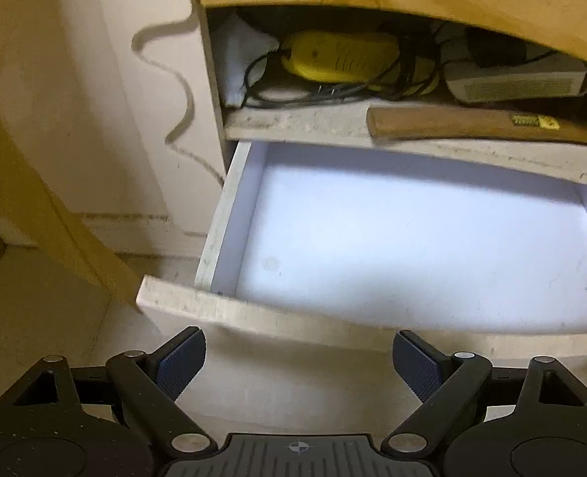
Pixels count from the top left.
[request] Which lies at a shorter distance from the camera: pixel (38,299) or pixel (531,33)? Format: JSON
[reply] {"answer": "pixel (531,33)"}
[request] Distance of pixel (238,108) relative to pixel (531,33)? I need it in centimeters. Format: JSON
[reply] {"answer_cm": 25.1}
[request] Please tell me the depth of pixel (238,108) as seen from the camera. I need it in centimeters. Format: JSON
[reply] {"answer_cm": 31.9}
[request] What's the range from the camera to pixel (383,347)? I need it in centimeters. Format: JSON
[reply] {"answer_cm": 18.1}
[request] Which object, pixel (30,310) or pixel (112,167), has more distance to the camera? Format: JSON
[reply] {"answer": "pixel (30,310)"}
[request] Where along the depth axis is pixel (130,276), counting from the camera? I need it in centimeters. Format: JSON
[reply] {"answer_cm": 36.1}
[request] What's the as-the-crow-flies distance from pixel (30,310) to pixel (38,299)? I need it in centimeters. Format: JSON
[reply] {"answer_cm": 2.0}
